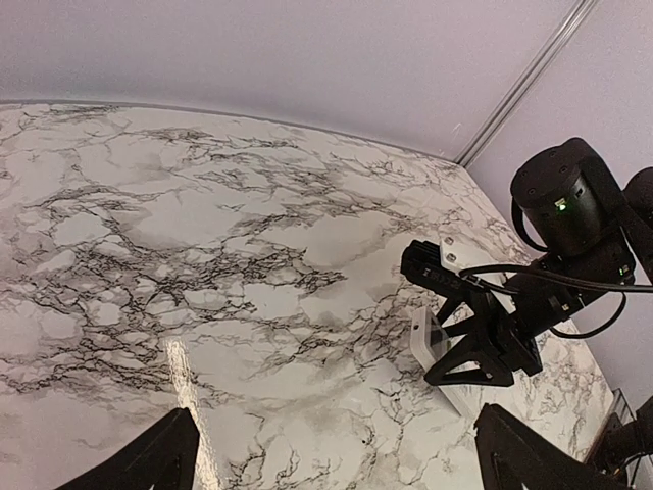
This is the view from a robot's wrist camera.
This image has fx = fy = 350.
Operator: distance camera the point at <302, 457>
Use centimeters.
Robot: The camera is 24.1 cm from the point at <302, 457>.
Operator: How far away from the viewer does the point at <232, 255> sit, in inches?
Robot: Estimated at 13.4 in.
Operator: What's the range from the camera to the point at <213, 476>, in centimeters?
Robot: It's 20.2 cm away.
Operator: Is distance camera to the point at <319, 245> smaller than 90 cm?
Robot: Yes.
